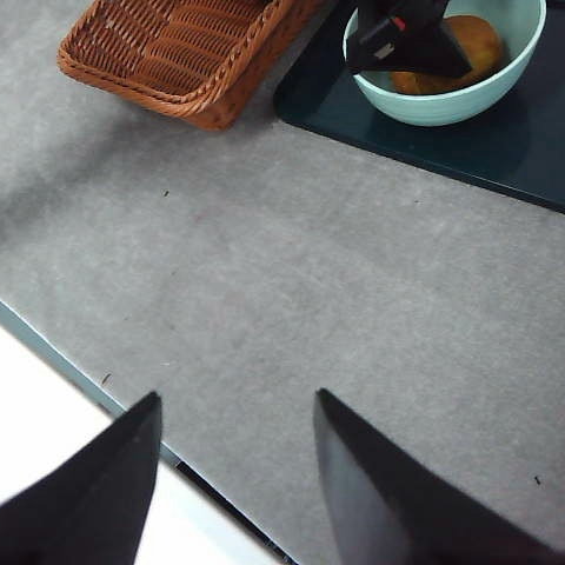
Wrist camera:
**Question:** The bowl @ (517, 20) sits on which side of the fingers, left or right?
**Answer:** right

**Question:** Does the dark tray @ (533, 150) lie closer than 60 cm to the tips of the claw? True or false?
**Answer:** true

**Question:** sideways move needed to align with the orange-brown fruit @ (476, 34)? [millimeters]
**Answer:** 151 mm to the right

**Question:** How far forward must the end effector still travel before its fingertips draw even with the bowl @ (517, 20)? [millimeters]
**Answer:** 268 mm

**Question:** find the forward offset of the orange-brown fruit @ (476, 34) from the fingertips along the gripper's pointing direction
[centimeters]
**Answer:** 26.4 cm

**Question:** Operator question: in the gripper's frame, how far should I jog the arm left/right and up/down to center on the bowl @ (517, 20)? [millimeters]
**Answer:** 177 mm to the right, then 104 mm up

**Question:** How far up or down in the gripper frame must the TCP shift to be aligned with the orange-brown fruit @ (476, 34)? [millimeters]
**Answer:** 95 mm up

